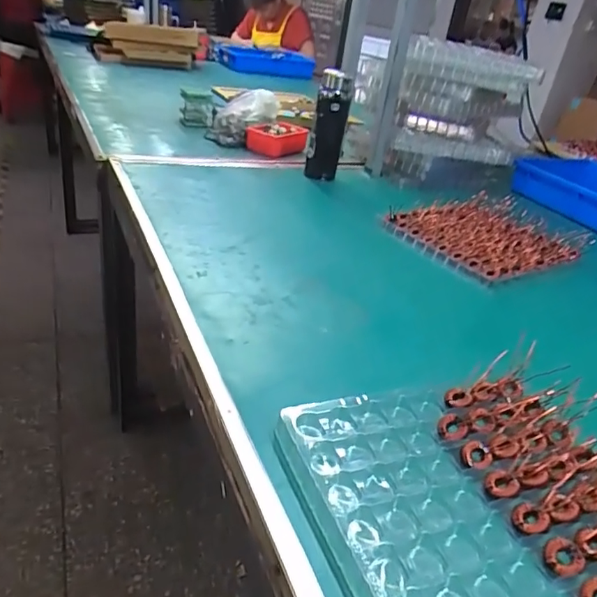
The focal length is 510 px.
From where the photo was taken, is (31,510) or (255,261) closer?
(255,261)

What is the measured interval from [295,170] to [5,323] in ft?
3.605

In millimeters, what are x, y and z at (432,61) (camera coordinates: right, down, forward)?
(313, -554, 1198)

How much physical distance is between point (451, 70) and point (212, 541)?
1202mm

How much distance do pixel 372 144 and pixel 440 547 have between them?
44.24 inches

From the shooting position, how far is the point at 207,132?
1.375m

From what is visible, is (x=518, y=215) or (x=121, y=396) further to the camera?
(x=121, y=396)

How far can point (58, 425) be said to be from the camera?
1.356 m

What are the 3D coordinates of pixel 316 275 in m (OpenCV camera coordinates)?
(0.027, -0.035, 0.779)

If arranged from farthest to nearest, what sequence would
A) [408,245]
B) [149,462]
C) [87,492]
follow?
[149,462]
[87,492]
[408,245]

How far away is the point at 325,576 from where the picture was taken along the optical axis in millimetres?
373

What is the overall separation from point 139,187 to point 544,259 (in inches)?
29.58

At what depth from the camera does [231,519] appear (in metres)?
1.152

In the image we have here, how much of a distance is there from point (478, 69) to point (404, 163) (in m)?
0.262

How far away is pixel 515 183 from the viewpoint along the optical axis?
1301 mm

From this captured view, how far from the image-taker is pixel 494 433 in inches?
19.32

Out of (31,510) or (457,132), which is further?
(457,132)

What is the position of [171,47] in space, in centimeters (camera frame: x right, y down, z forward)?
(-52.5, -104.2, 212.8)

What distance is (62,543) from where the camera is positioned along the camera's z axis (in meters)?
1.098

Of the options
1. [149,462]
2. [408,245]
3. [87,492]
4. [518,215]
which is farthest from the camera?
[149,462]

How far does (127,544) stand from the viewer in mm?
1124

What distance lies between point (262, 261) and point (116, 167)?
0.431 m

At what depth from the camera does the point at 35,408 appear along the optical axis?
1.360 meters
